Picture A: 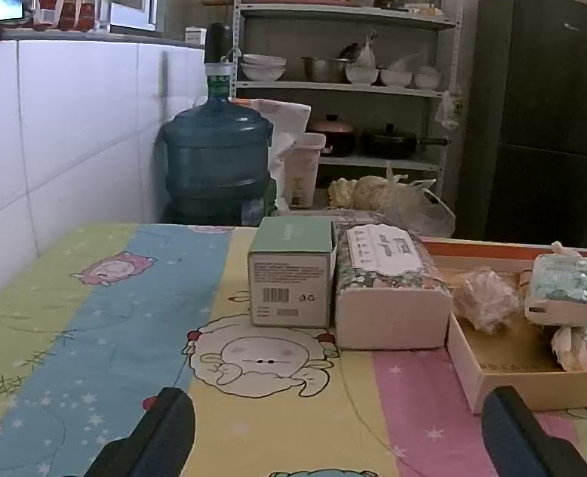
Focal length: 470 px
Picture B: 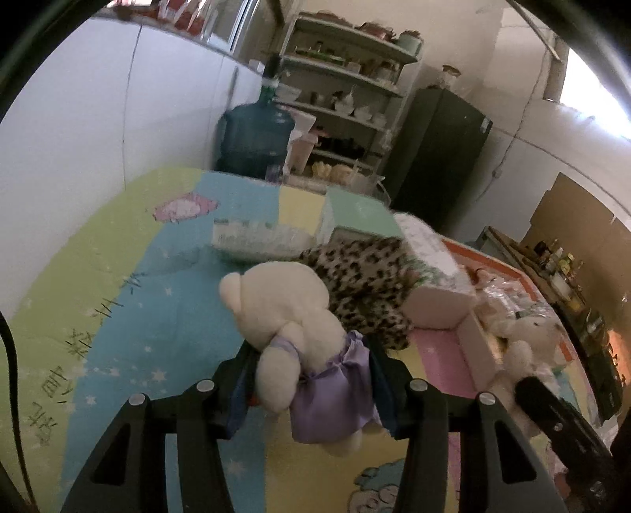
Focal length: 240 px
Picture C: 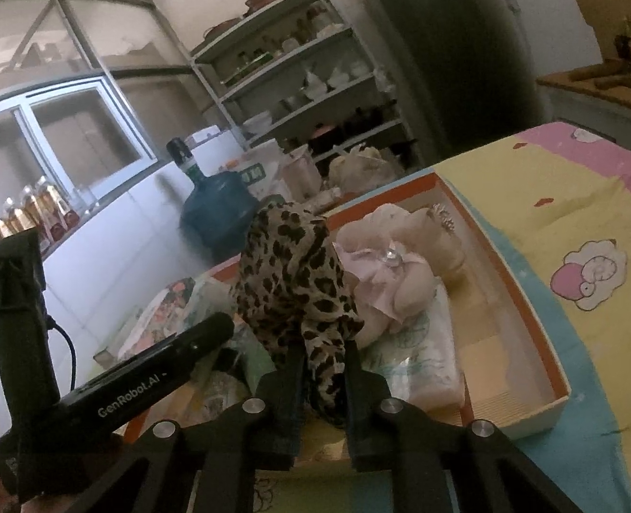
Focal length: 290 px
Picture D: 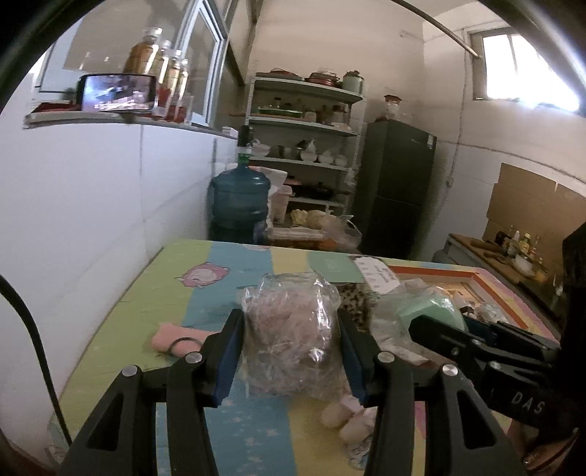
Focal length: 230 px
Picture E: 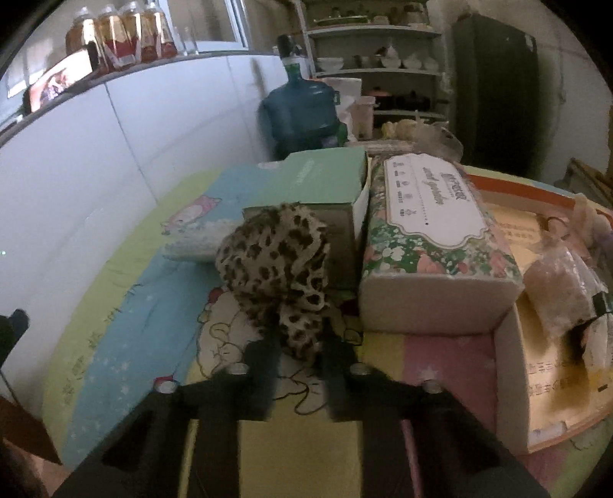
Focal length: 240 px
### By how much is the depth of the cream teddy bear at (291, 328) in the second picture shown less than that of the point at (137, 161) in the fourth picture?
20.7 cm.

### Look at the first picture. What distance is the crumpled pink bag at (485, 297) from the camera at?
Approx. 35.7 cm.

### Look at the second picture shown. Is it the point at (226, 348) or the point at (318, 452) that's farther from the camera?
The point at (226, 348).

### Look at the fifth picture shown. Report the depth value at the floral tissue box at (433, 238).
Approx. 9.7 cm.

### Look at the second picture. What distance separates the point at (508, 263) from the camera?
Approx. 92.2 cm.

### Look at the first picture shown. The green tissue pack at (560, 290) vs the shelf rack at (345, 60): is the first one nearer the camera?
Yes.

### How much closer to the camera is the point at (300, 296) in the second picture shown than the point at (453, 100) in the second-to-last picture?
127.0 cm.

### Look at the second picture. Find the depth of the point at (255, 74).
Approx. 85.8 cm.

